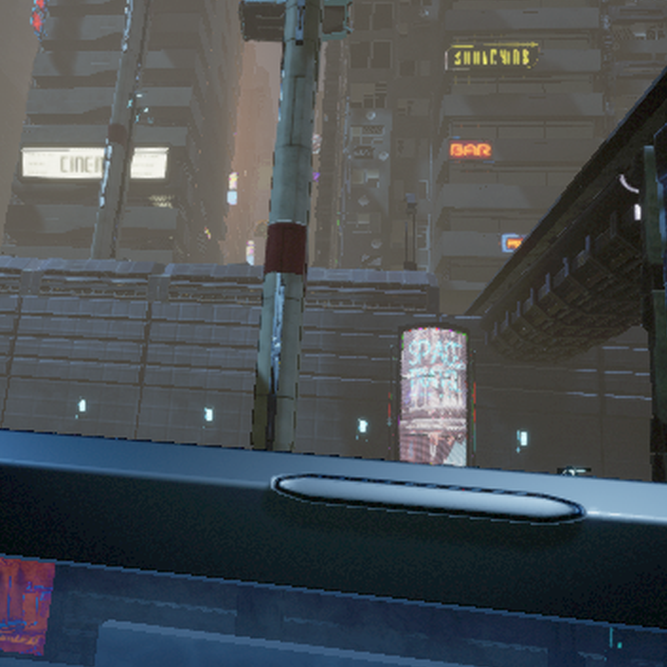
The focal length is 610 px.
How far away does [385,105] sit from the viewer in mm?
40220

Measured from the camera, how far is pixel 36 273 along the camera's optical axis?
25942 millimetres

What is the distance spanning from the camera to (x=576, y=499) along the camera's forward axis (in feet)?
4.41

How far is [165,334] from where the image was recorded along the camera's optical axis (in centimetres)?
2496

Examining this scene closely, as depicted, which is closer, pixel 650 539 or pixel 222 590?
pixel 650 539

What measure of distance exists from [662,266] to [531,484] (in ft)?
41.4

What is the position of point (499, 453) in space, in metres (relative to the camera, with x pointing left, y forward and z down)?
(-6.09, 24.33, 4.60)

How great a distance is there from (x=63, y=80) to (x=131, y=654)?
4778cm

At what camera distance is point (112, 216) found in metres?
29.7

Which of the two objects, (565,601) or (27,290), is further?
(27,290)

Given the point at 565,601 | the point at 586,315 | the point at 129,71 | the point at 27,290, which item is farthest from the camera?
the point at 129,71

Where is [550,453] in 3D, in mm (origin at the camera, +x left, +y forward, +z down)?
(-7941, 24378, 4551)

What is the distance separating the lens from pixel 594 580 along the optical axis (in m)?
1.25

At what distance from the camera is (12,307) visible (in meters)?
25.1

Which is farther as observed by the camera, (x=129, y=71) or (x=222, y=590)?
(x=129, y=71)

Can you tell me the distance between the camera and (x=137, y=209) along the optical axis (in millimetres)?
38766

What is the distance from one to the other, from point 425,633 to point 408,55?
36.0 metres

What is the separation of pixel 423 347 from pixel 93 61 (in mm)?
33156

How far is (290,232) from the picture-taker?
12.6m

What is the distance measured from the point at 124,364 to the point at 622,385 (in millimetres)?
19621

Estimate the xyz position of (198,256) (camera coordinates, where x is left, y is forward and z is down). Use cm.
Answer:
(1061, 4554, -588)

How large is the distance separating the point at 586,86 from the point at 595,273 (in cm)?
2838

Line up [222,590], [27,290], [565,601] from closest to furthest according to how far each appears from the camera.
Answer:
[565,601] < [222,590] < [27,290]
